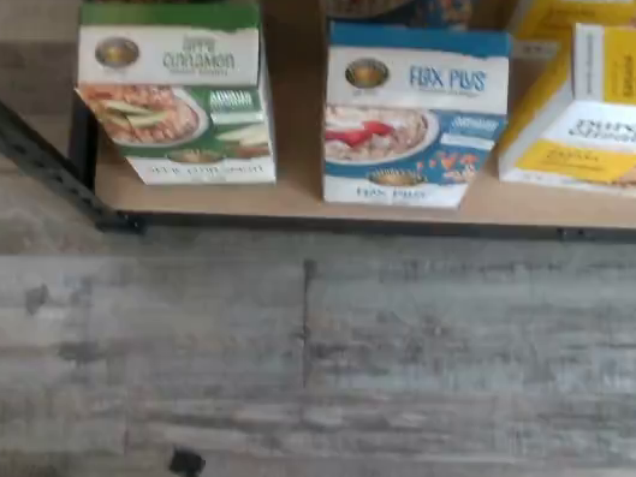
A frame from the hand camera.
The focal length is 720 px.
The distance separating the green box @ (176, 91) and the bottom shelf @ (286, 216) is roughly 220 millimeters.
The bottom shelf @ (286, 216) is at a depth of 692 millimeters.
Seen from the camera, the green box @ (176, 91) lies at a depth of 498 millimeters.
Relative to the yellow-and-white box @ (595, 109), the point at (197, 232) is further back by 260 millimeters.
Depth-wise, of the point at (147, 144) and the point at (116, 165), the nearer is the point at (147, 144).
